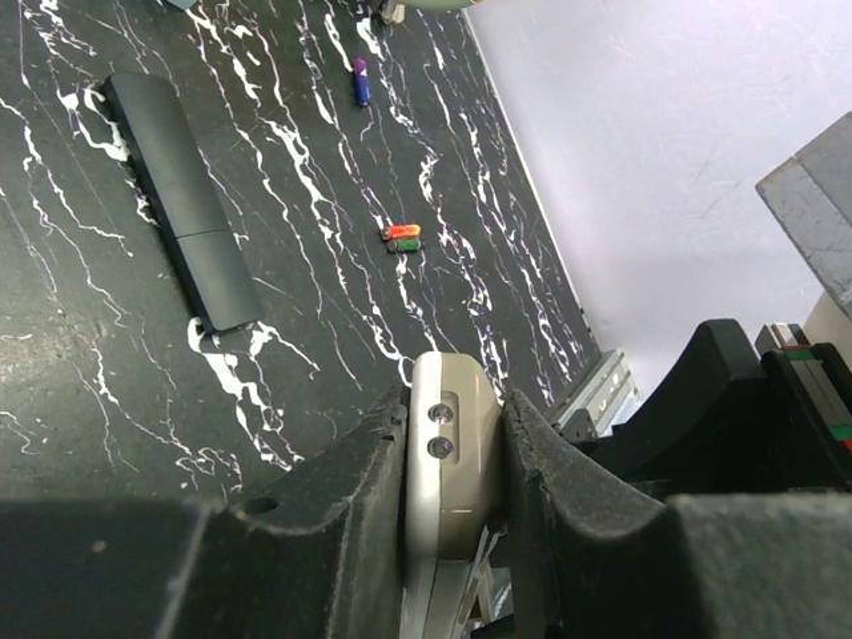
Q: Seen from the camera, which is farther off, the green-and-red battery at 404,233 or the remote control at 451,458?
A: green-and-red battery
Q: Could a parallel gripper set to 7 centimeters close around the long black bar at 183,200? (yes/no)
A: yes
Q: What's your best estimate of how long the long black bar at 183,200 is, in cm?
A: 15.3
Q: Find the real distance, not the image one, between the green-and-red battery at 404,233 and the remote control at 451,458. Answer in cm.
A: 38.7
